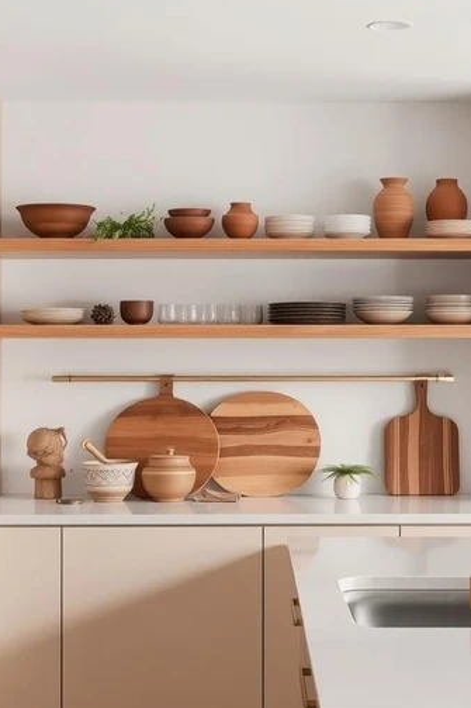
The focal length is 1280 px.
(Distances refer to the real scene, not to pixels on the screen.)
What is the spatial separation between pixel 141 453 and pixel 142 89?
1332 millimetres

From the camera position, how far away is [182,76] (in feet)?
14.4

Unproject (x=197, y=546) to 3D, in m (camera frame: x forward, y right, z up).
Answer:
(4.19, -0.12, -0.63)

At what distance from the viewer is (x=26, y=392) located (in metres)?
4.83

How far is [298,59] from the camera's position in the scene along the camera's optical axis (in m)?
4.14

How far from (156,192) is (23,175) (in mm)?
500

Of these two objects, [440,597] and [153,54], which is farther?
[153,54]

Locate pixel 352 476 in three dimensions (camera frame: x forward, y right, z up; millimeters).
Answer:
(4492, 411, -431)

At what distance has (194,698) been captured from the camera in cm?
419

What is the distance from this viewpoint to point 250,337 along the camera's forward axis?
4472 millimetres

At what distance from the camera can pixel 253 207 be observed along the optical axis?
15.8ft

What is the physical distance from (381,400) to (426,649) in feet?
9.12

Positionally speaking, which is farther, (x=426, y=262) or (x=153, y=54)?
(x=426, y=262)

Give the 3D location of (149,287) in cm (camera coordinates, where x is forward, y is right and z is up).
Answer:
(483, -32, 25)

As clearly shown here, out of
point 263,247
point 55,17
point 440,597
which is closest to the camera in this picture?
point 440,597

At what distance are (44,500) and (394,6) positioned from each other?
2149 mm

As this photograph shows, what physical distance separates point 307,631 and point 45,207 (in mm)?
2578

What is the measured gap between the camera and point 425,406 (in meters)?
4.81

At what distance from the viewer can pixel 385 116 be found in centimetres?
483

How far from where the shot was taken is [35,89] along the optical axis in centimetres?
464

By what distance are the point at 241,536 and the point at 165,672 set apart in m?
0.51

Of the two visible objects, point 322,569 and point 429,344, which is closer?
point 322,569

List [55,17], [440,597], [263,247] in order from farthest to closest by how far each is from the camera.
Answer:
[263,247], [55,17], [440,597]
